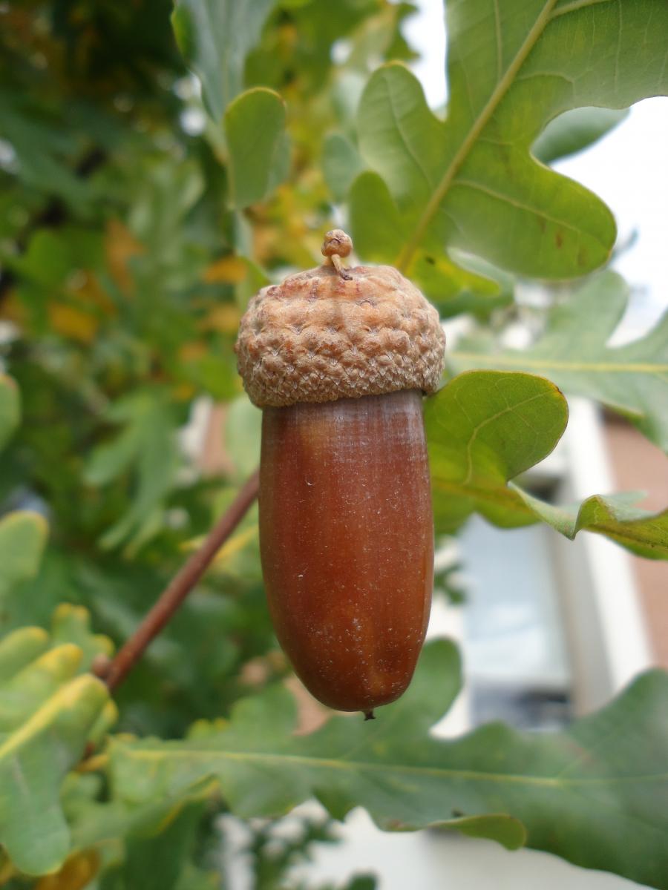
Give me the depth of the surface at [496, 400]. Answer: The depth is 3.4 in.
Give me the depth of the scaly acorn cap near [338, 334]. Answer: The depth is 3.4 in.
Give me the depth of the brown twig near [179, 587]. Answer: The depth is 4.3 in.
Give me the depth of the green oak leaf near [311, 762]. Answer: The depth is 4.6 in.
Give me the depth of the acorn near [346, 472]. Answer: The depth is 3.3 in.
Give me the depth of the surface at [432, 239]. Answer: The depth is 4.4 in.
